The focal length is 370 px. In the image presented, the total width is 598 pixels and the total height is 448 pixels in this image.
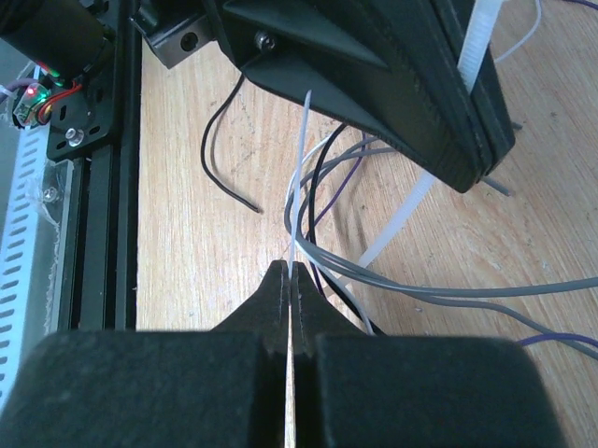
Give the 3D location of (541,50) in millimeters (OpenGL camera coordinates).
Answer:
(129, 94, -194)

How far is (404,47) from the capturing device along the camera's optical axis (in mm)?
74

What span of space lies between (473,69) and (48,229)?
0.310 metres

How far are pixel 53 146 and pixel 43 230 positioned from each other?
0.072 meters

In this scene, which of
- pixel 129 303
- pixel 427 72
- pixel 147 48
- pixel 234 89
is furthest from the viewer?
pixel 147 48

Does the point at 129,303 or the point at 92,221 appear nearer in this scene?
the point at 129,303

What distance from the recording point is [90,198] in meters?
0.278

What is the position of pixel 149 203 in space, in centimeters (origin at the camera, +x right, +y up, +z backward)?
(-10.7, 1.6, -25.7)

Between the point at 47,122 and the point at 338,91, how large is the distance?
1.025 ft

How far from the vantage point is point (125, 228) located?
9.97 inches

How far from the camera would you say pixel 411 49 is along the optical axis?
0.241 feet

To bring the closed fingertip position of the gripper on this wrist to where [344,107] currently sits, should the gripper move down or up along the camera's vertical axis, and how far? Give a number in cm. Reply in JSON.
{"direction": "up", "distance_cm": 5.2}

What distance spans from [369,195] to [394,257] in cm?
3.7

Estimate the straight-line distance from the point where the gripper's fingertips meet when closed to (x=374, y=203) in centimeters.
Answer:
7.4

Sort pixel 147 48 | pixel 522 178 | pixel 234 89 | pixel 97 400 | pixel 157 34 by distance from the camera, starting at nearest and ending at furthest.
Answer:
1. pixel 97 400
2. pixel 157 34
3. pixel 522 178
4. pixel 234 89
5. pixel 147 48

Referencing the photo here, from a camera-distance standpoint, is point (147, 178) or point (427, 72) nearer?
point (427, 72)

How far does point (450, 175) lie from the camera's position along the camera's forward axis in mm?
93

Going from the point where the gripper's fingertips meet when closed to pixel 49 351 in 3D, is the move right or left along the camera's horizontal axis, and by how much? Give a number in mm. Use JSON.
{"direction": "left", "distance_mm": 17}

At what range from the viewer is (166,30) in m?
0.105

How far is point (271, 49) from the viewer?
0.112 meters

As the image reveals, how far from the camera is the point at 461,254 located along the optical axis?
0.175 meters

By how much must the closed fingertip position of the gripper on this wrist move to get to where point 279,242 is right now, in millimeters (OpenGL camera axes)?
(-7, 9, -62)

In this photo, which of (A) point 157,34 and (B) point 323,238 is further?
(B) point 323,238

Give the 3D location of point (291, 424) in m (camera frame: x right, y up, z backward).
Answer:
(-0.002, -0.037, -0.067)

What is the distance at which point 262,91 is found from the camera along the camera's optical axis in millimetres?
254

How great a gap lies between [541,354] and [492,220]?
0.061 m
